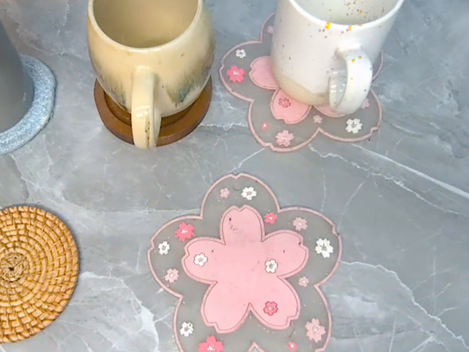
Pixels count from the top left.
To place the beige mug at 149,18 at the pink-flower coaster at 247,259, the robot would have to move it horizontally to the right in the image.
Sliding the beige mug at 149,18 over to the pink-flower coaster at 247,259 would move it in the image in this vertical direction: down.
